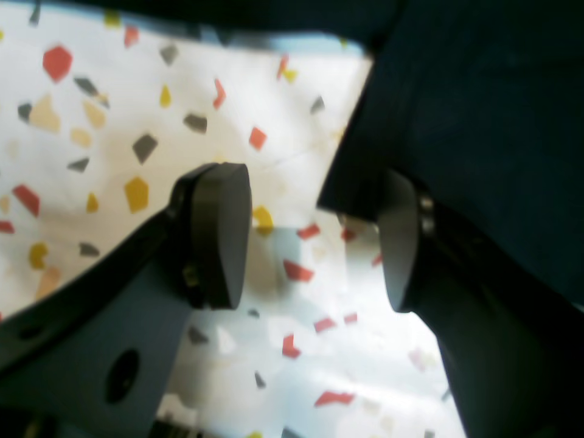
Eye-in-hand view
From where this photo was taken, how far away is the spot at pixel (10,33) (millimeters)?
144mm

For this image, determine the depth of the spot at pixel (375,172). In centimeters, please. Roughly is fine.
14cm

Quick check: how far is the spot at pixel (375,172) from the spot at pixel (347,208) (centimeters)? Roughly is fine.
2cm

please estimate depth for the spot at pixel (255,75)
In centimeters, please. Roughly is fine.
14cm

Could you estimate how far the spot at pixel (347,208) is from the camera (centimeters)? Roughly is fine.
14cm

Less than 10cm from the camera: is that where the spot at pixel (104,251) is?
no

